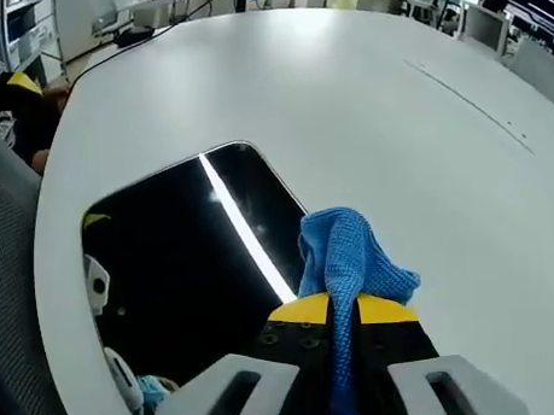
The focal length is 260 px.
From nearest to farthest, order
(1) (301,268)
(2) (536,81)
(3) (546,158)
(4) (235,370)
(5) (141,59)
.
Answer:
(4) (235,370) → (1) (301,268) → (3) (546,158) → (5) (141,59) → (2) (536,81)

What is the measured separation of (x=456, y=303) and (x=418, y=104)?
0.252 metres

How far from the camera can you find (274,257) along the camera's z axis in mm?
146

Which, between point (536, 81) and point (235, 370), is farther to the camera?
point (536, 81)

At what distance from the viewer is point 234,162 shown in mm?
192

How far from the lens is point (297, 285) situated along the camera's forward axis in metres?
0.135

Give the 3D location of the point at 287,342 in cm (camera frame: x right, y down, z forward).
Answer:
(0.2, 4.4, 7.5)

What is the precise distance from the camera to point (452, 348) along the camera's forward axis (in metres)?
0.106

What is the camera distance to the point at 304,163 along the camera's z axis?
19.6cm

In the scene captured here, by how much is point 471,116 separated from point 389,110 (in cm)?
14.6

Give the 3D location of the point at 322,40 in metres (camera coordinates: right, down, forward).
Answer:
(0.074, -0.317, 0.403)

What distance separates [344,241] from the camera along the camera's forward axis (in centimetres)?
11.5

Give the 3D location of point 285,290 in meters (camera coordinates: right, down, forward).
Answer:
(0.003, 0.045, 0.134)

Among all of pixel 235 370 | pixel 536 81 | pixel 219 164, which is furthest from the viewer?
pixel 536 81

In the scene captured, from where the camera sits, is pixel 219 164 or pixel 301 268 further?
pixel 219 164

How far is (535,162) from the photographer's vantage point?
8.24 inches

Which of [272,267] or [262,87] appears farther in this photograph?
[262,87]

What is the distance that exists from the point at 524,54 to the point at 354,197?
103.0 cm

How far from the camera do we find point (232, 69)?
305mm

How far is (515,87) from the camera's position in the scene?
0.405m

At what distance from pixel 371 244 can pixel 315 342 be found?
60 mm

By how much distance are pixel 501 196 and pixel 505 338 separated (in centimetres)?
14.4

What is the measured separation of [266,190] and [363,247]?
85 millimetres
